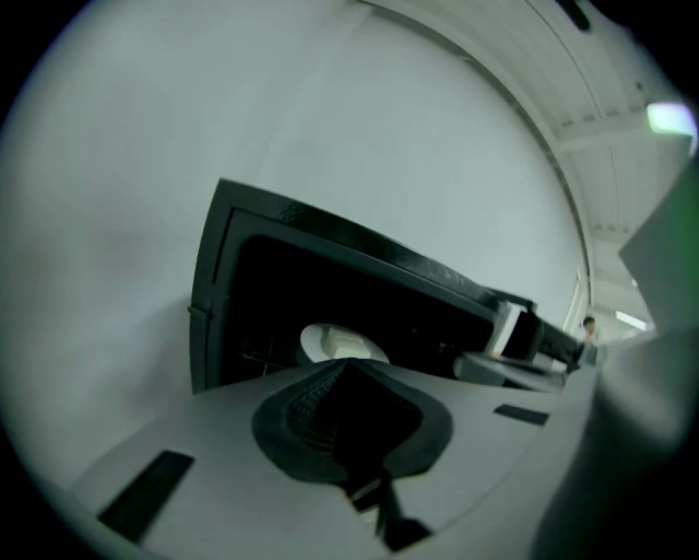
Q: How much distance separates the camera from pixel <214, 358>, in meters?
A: The distance from the camera to pixel <214, 358> is 0.120 meters.
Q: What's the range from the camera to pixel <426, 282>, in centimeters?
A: Measured from the camera, pixel <426, 282> is 15.6 centimeters away.
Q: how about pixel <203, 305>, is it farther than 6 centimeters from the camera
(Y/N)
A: Y
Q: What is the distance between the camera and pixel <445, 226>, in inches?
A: The distance between the lens and pixel <445, 226> is 25.3 inches.
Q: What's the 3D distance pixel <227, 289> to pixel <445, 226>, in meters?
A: The distance from pixel <227, 289> to pixel <445, 226> is 0.776 meters.
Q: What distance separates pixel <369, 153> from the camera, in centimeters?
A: The camera is separated from pixel <369, 153> by 52.7 centimeters.
